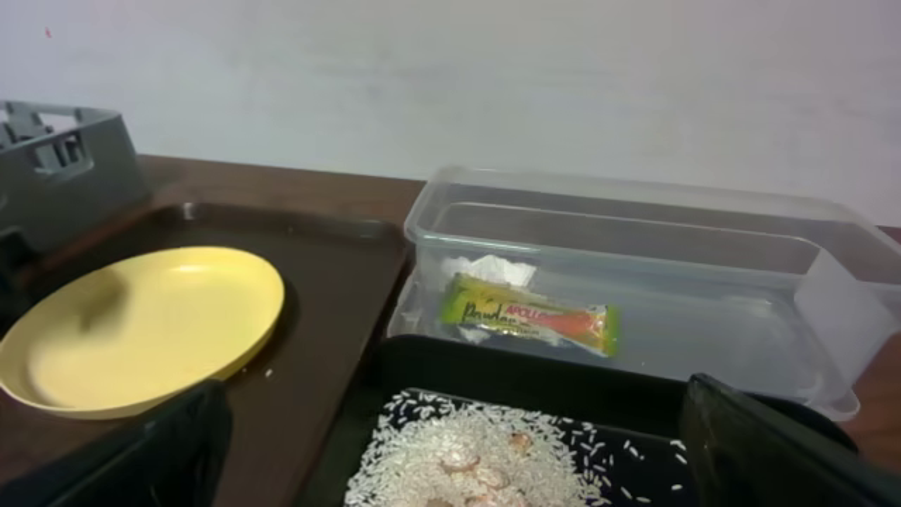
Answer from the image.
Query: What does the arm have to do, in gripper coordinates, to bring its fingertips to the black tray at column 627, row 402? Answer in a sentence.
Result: In the end effector's own frame, reaching the black tray at column 627, row 402 takes a move of 4.3 in right, 5.0 in down and 5.6 in forward.
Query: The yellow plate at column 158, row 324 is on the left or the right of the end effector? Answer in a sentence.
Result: Relative to my fingers, the yellow plate is on my left.
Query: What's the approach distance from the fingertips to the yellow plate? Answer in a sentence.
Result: The gripper's remaining advance to be level with the yellow plate is 8.8 in.
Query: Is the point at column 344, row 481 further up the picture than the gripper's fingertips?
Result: No.
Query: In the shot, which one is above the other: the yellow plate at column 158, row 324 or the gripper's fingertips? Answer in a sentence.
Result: The yellow plate at column 158, row 324 appears above the gripper's fingertips in the shot.
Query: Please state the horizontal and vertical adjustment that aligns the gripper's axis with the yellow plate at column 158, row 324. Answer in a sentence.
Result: The alignment correction needed for the yellow plate at column 158, row 324 in gripper coordinates is 8.9 in left and 5.0 in down.
